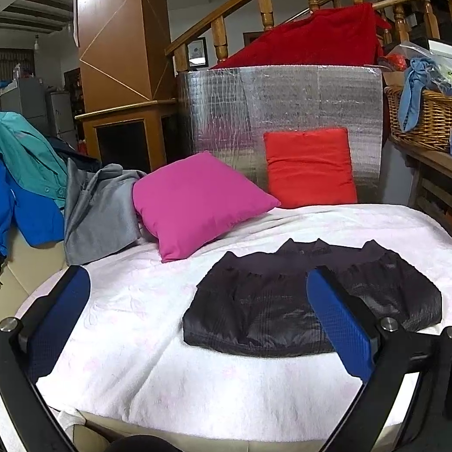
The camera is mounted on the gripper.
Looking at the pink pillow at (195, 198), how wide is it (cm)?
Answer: 35.1 cm, roughly.
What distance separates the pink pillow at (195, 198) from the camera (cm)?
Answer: It's roughly 79.6 cm from the lens.
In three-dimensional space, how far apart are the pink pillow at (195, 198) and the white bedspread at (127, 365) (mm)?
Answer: Roughly 510 mm in a straight line.
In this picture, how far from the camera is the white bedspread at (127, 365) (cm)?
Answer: It's about 39.9 cm away.
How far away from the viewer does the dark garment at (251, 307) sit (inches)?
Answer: Maybe 17.5 in.
